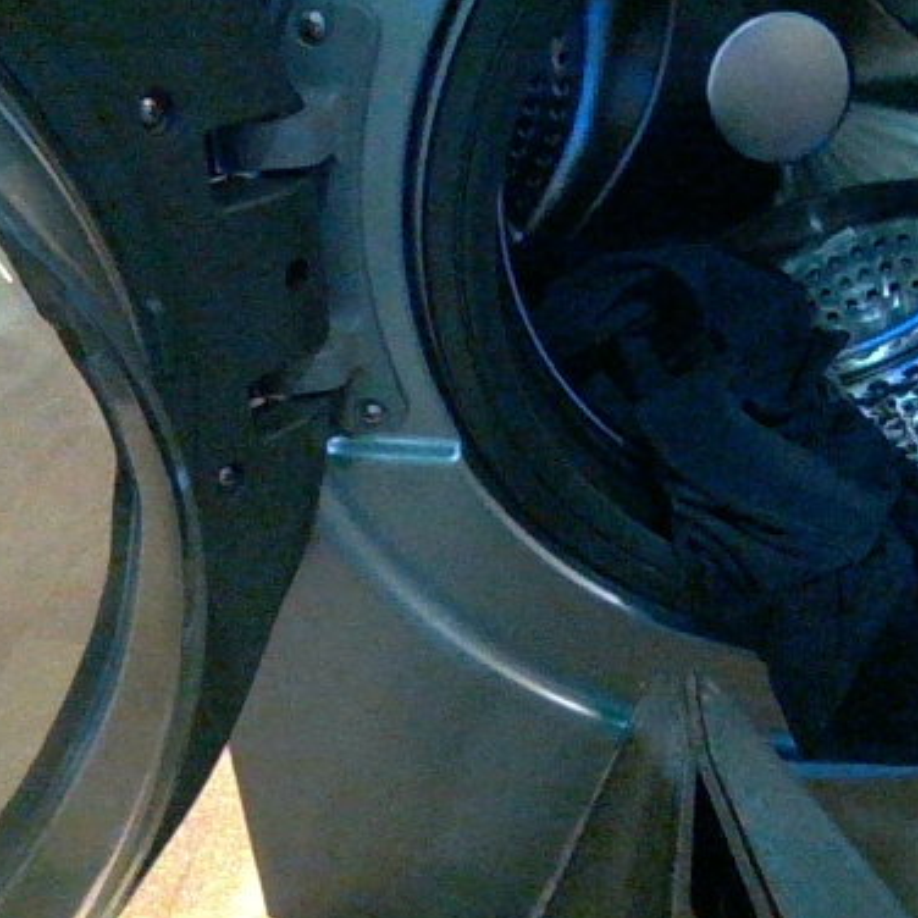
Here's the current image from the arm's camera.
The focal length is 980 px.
1. In the approach direction, what's the distance between the fingertips and the dark garment at column 819, row 533? Round it. Reply in plain English.
The approach depth from the fingertips to the dark garment at column 819, row 533 is about 28 cm.
2. Estimate the left/right move needed to align the gripper with the dark garment at column 819, row 533. Round it. Reply in plain English.
For the fingers to line up with the dark garment at column 819, row 533, the hand should shift 10 cm right.
